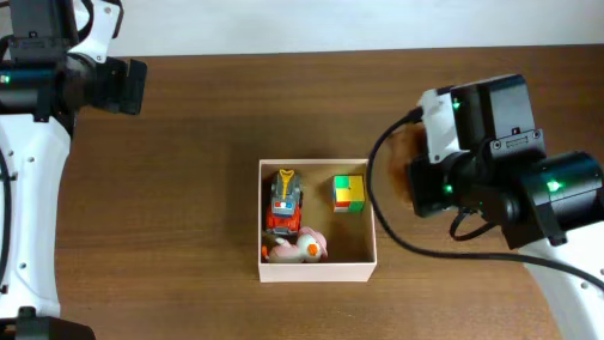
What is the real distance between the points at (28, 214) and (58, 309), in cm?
8.5
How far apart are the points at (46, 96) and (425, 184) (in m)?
0.392
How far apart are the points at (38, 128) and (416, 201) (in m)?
0.387
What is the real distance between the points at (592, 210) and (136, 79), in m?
0.524
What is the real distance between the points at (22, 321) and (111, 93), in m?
0.337
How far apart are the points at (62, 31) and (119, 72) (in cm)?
11.4
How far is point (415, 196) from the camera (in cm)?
60.0
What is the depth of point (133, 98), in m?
0.694
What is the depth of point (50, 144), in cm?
48.5
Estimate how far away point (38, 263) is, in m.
0.456
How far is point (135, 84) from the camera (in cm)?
68.8
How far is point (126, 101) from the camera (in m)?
0.694
